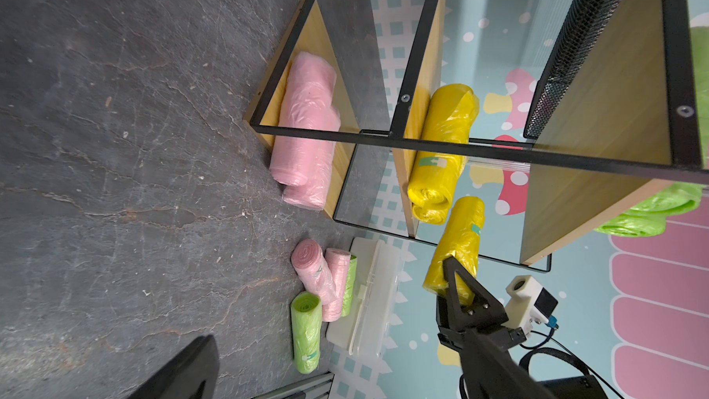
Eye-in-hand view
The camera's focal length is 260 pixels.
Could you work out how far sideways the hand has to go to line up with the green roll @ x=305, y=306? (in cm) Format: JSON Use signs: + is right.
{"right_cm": -5}
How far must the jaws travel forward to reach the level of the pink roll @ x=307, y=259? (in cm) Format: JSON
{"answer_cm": 27}
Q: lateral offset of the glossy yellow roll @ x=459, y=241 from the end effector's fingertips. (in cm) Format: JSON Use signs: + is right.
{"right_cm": 17}
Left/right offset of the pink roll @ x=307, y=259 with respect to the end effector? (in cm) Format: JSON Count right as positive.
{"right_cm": -4}
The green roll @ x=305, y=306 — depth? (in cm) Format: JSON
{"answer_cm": 46}
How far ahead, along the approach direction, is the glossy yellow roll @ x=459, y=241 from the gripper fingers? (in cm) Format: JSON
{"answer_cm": 24}
